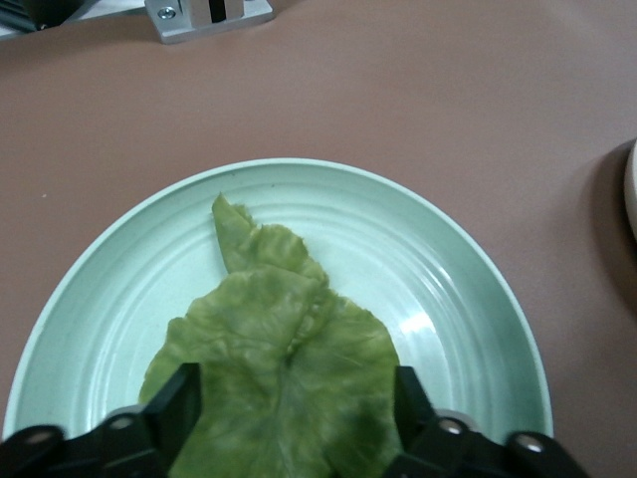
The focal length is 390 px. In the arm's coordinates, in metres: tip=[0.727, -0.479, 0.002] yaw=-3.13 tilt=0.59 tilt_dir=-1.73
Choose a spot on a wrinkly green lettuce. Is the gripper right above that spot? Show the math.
Wrinkly green lettuce: at (279, 339)
Spot straight below the gripper: (297, 389)
Offset right in the picture: about -0.008 m
Offset up in the picture: about 0.016 m
Picture right, in the arm's axes = (cos(yaw), sin(yaw)) = (cos(-3.13), sin(-3.13)) = (-1.000, -0.012)
Picture up, in the arm's axes = (-sin(yaw), cos(yaw)) = (0.012, -1.000)
Move = offset right * picture right + offset up * picture up = -0.008 * (-1.000, -0.012) + 0.016 * (0.012, -1.000) = (0.008, -0.016) m
New position = tip + move = (0.727, -0.479) + (0.008, -0.016) = (0.735, -0.495) m
Distance to move = sqrt(0.008^2 + (-0.016)^2) = 0.018 m
Lined up (within 0.02 m)? 0.018 < 0.02, so yes
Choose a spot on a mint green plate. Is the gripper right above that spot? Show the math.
Mint green plate: at (438, 289)
Spot straight below the gripper: (297, 389)
Offset right in the picture: about 0.063 m
Offset up in the picture: about 0.041 m
Picture right, in the arm's axes = (cos(yaw), sin(yaw)) = (cos(-3.13), sin(-3.13)) = (-1.000, -0.012)
Picture up, in the arm's axes = (-sin(yaw), cos(yaw)) = (0.012, -1.000)
Move = offset right * picture right + offset up * picture up = 0.063 * (-1.000, -0.012) + 0.041 * (0.012, -1.000) = (-0.063, -0.042) m
New position = tip + move = (0.727, -0.479) + (-0.063, -0.042) = (0.664, -0.521) m
Distance to move = sqrt((-0.063)^2 + (-0.042)^2) = 0.076 m
Lined up (within 0.02 m)? 0.076 >= 0.02, so no
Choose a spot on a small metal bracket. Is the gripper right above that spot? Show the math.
Small metal bracket: at (207, 17)
Spot straight below the gripper: (297, 389)
Offset right in the picture: about -0.064 m
Offset up in the picture: about 0.233 m
Picture right, in the arm's axes = (cos(yaw), sin(yaw)) = (cos(-3.13), sin(-3.13)) = (-1.000, -0.012)
Picture up, in the arm's axes = (-sin(yaw), cos(yaw)) = (0.012, -1.000)
Move = offset right * picture right + offset up * picture up = -0.064 * (-1.000, -0.012) + 0.233 * (0.012, -1.000) = (0.067, -0.232) m
New position = tip + move = (0.727, -0.479) + (0.067, -0.232) = (0.794, -0.711) m
Distance to move = sqrt(0.067^2 + (-0.232)^2) = 0.241 m
Lined up (within 0.02 m)? 0.241 >= 0.02, so no
